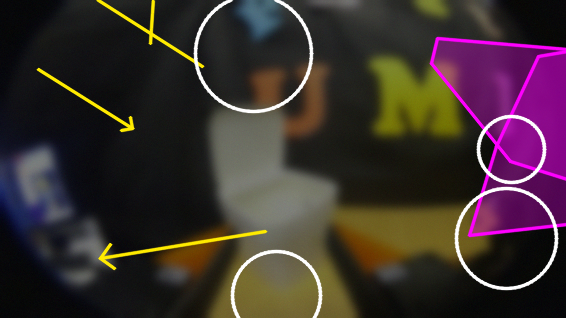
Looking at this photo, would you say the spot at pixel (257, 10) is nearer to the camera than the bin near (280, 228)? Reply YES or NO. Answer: NO
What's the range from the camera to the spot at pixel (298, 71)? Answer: Around 0.598 metres
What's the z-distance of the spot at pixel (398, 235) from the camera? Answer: Around 0.469 metres
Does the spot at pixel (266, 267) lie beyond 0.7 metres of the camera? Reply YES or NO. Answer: NO
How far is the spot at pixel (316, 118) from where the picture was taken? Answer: Around 0.616 metres
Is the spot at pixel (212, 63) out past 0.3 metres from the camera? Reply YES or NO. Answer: YES
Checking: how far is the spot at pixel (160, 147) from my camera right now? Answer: Around 0.663 metres
